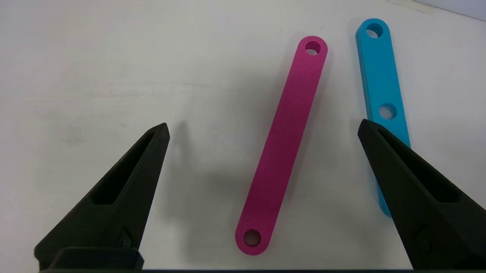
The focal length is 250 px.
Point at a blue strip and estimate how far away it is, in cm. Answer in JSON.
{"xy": [375, 48], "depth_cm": 14.5}
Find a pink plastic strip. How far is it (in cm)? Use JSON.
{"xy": [275, 164], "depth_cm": 13.4}
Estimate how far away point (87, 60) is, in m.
0.159
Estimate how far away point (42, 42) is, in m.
0.163
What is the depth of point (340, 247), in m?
0.129
